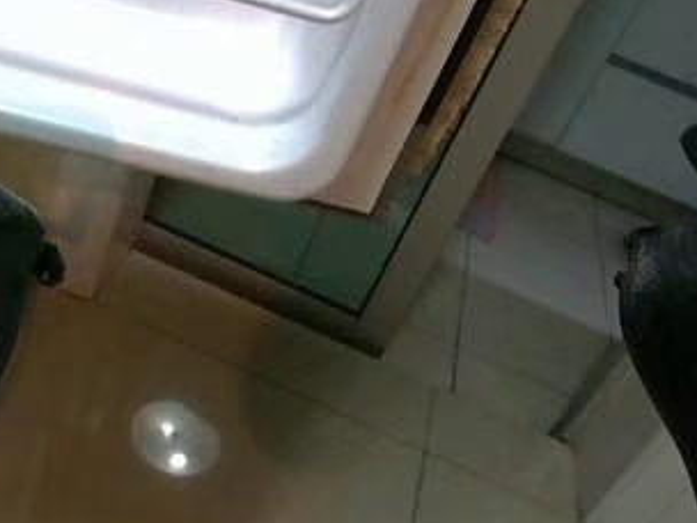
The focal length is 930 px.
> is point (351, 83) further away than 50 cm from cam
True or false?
false
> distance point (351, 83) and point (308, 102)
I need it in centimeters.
2.1 cm
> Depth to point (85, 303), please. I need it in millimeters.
1051 mm
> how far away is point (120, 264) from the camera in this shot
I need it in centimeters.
111.9 cm
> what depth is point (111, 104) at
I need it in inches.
10.4 in
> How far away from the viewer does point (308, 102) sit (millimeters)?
274 mm
